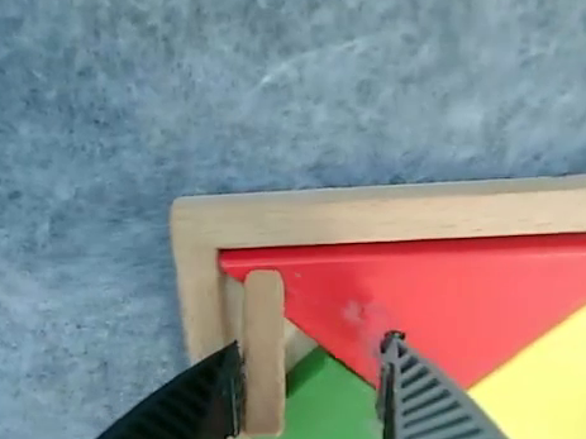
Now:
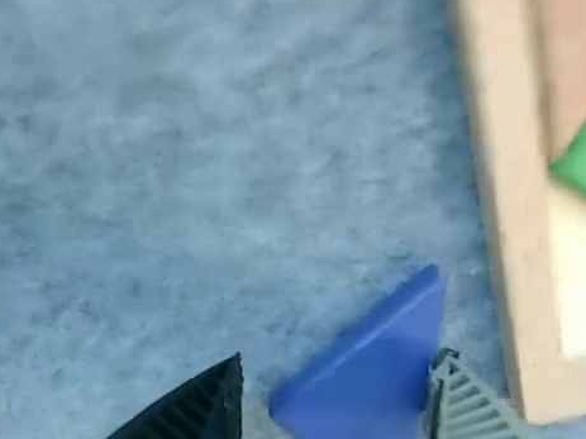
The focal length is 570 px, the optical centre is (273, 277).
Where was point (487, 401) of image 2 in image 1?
on the gripper
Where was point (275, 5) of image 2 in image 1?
[71, 274]
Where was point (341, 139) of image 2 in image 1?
[108, 356]
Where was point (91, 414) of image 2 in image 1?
out of view
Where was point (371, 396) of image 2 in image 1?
out of view
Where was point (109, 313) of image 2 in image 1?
out of view
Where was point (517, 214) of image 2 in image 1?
out of view
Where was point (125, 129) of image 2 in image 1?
out of view
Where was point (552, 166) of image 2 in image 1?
hidden
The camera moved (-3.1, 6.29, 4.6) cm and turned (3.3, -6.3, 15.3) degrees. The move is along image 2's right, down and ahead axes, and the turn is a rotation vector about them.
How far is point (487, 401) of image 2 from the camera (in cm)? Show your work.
Same point in image 1: it moves with the camera, so can't triangulate
Depth ≈ 10.1 cm
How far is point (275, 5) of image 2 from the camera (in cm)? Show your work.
Same point in image 1: (71, 274)
Lens distortion: small
Corrected for the turn = (71, 274) rotated by (-3.3, 6.3, -15.3) degrees = (148, 350)
Disparity in y = 350 − 5 = 345 px
Pixels from centre = 350 − 277 = 73 px
Depth = (focal length × move down − pixels from centre × move ahead) ÷ disparity = (570 × 6.29 − 73 × 4.6) ÷ 345 = (3585.3 − 335.8) ÷ 345 = 3249.5 ÷ 345 = 9.4 cm
